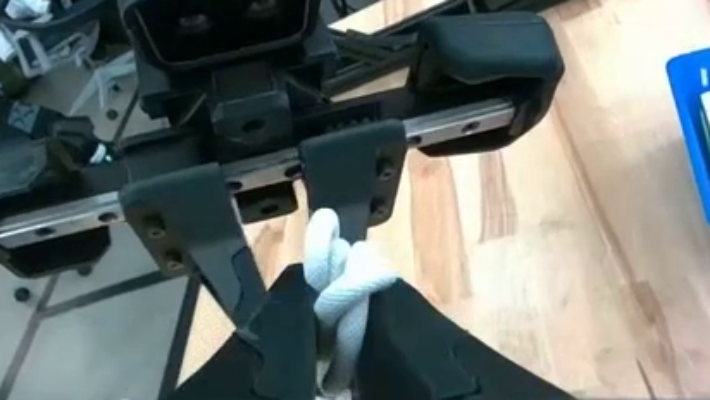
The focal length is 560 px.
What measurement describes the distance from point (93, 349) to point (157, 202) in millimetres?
2088

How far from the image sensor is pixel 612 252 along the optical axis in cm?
40.5

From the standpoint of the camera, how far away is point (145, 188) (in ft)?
0.483

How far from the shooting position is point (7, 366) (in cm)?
210.8

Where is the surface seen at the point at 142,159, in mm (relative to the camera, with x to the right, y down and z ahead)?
(-62, -12, 158)

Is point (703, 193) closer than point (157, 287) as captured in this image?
Yes

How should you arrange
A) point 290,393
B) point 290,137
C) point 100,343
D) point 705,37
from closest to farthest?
point 290,393 → point 290,137 → point 705,37 → point 100,343

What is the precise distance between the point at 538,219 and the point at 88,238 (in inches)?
13.70

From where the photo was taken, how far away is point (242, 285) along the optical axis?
0.151 meters

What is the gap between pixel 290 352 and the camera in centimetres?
7.0

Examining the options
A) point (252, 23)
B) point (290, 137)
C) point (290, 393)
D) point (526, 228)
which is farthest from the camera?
point (526, 228)

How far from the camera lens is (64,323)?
2.147m

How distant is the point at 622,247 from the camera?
0.404 meters

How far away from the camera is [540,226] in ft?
1.457

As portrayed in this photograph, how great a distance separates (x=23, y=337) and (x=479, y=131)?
2.531 meters

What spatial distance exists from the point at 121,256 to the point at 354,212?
92.50 inches

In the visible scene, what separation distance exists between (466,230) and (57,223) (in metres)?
0.357

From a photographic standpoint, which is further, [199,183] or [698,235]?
[698,235]

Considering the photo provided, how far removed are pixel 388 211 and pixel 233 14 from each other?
85mm

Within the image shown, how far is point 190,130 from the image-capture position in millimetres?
164

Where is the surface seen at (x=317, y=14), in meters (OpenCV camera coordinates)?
(-0.010, -0.050, 0.152)

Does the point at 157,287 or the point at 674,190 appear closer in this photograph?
the point at 674,190

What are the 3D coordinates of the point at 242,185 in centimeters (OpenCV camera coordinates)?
(-3.7, -0.5, 17.9)
